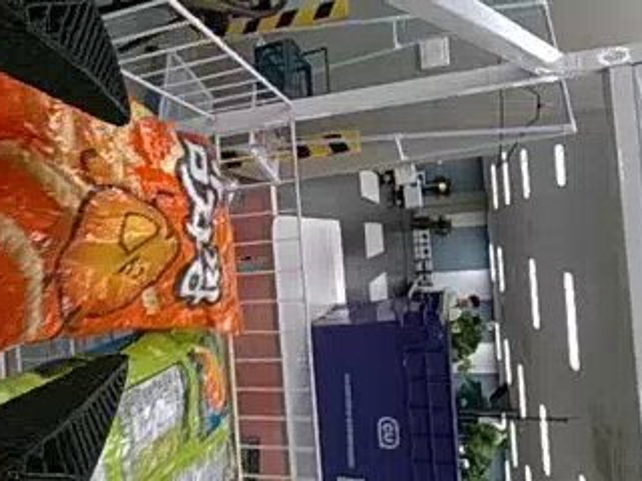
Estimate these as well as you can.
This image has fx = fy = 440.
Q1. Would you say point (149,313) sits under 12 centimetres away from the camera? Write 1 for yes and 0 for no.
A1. 0

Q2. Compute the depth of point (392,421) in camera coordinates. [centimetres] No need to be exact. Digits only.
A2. 98

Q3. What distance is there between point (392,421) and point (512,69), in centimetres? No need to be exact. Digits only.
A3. 84

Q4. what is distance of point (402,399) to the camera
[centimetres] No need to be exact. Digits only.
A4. 97

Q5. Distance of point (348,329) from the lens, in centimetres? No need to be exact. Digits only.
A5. 101

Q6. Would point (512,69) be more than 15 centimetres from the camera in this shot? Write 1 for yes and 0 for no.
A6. 1

